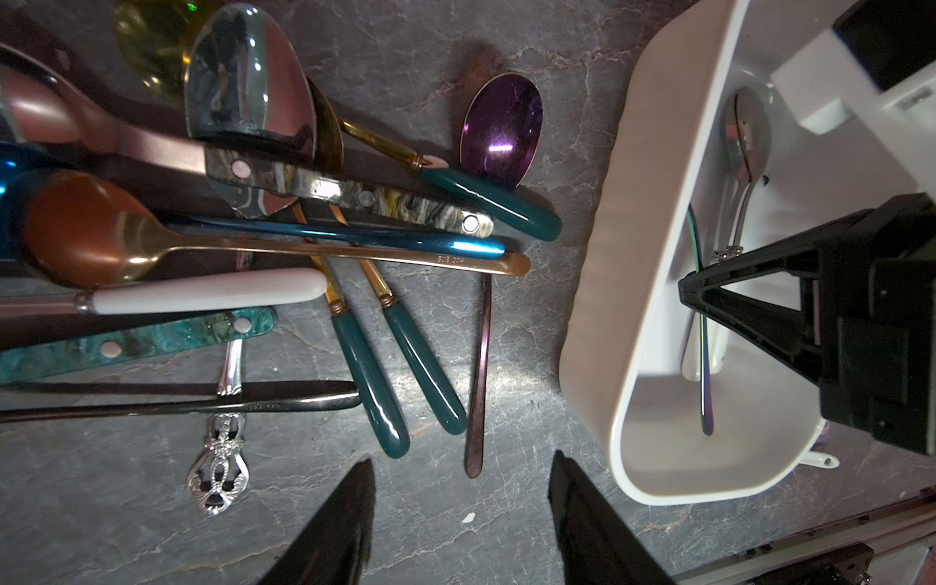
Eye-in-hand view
In the plane perpendicular to the gripper's axis, the tool must move to align with the purple spoon at 502,126 by 0.016 m right and 0.083 m up.
Only counting the approach direction, the purple spoon at 502,126 is forward of the fingertip plane by 0.096 m.
